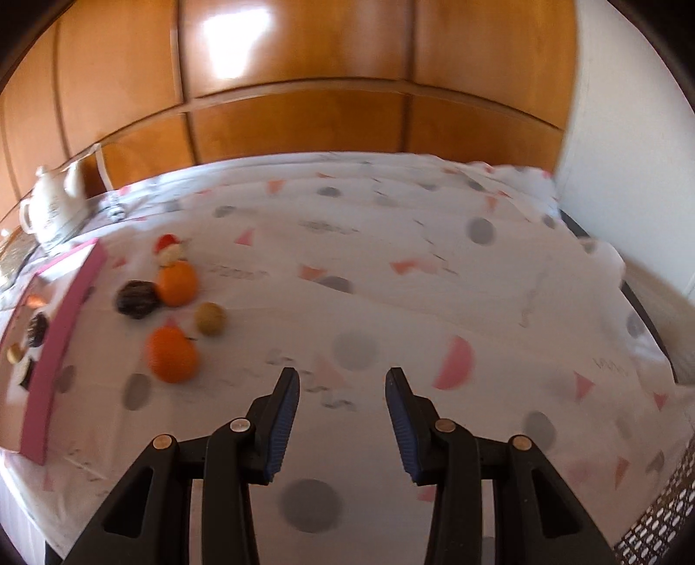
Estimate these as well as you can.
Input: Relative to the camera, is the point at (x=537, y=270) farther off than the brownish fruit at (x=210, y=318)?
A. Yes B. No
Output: A
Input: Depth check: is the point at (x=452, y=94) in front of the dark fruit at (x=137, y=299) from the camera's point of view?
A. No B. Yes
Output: A
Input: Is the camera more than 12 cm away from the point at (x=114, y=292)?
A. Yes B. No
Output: A
